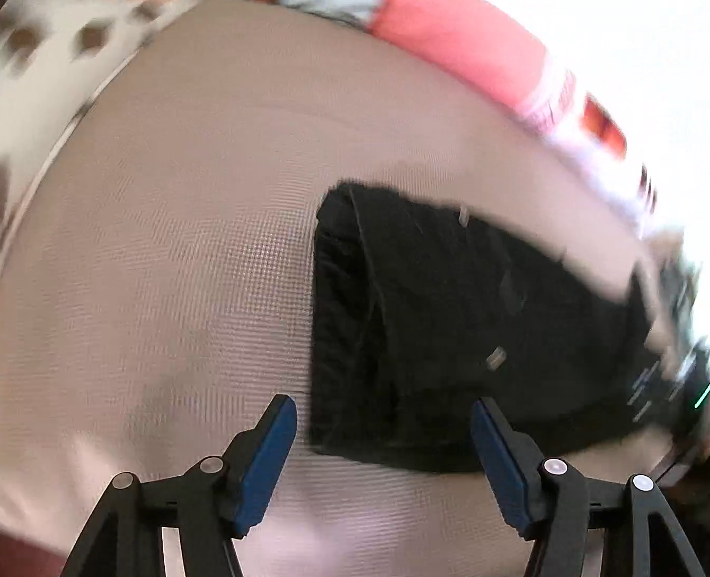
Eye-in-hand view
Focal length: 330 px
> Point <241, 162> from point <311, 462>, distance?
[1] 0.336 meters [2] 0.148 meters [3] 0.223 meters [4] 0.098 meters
3
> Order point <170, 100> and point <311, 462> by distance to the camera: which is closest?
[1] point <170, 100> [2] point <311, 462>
2
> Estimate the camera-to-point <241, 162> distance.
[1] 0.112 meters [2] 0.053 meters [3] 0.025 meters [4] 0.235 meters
4
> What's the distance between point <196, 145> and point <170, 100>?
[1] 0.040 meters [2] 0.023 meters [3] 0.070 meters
3
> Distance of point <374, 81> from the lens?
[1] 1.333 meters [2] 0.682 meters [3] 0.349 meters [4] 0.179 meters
3
